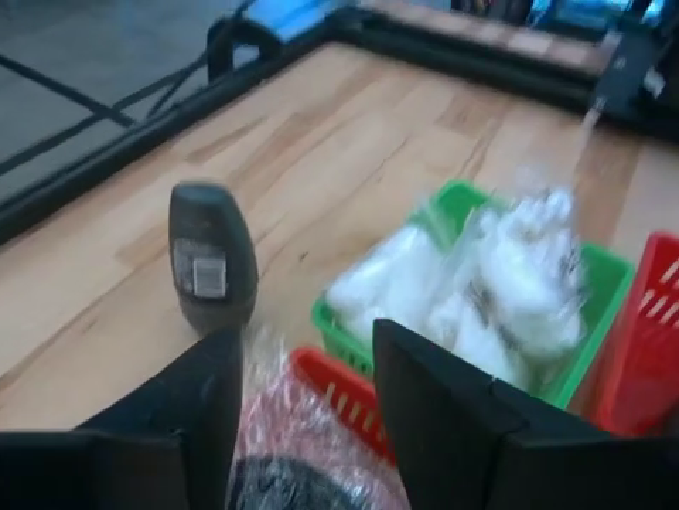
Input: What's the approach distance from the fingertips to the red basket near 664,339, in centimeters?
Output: 15.2 cm
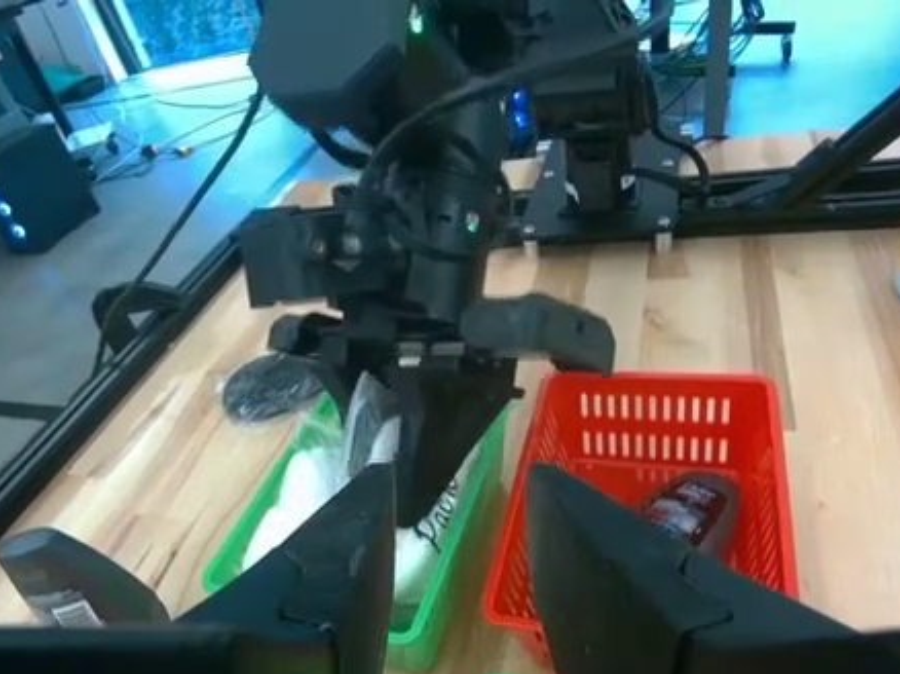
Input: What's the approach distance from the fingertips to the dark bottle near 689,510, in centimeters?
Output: 16.6 cm
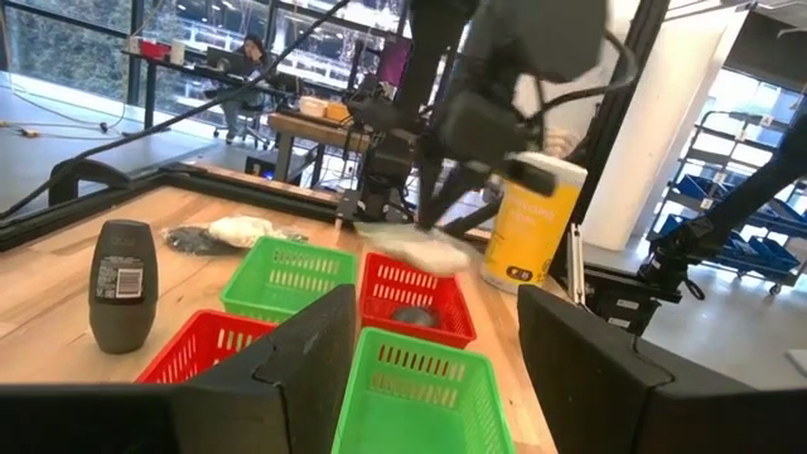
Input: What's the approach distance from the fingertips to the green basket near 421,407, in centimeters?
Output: 18.4 cm
